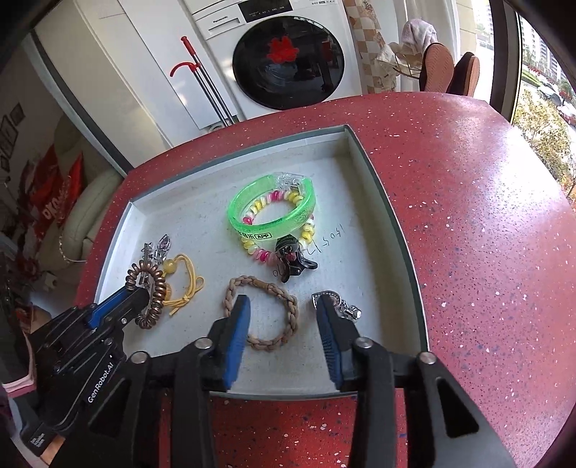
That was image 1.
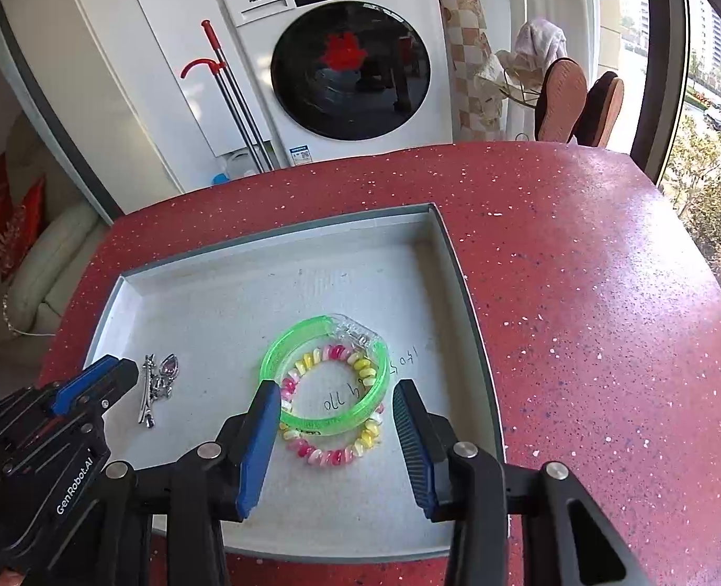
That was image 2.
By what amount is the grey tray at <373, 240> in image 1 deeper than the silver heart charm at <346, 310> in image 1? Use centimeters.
2.1 cm
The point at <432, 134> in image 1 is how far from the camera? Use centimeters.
19.3 cm
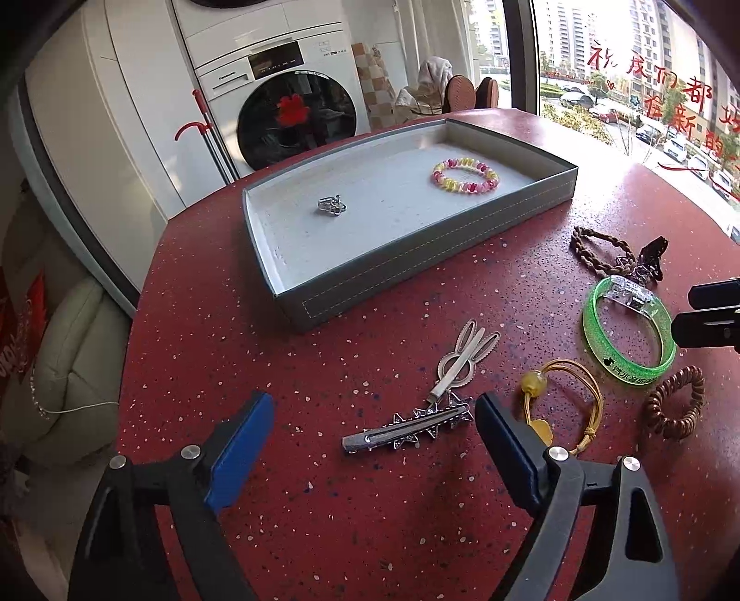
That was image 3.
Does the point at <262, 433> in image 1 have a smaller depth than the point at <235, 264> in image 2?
yes
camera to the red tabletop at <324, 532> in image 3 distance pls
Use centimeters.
10.3 cm
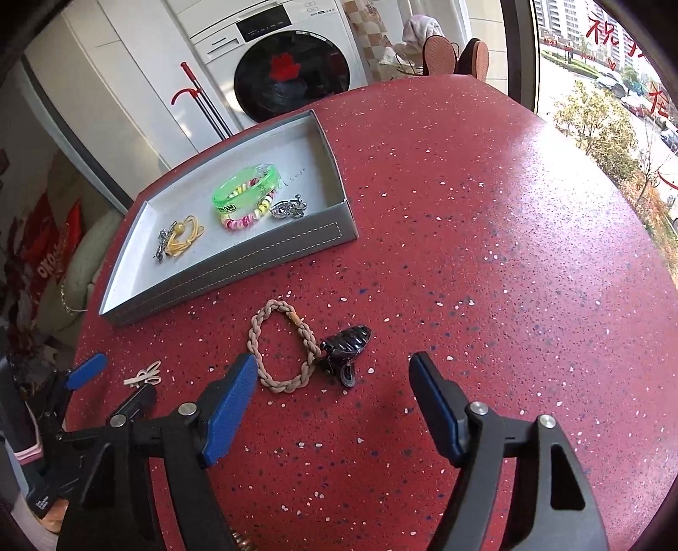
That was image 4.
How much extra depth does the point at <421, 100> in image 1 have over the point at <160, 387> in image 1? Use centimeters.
16.8 cm
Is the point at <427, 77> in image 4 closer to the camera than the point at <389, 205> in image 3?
no
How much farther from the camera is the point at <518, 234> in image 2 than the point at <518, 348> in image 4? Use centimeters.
12.1 cm
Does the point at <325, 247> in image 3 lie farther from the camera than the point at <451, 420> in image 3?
yes
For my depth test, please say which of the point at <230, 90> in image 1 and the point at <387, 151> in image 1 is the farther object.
the point at <230, 90> in image 1
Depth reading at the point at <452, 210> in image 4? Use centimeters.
17.5 cm
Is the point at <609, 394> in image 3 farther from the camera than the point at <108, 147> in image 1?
no
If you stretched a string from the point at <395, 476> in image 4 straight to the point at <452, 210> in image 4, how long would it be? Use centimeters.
17.9 cm
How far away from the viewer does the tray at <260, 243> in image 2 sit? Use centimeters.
23.8 cm
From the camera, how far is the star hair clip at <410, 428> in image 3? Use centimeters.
12.2 cm
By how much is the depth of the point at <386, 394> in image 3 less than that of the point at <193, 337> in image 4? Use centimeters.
4.8 cm
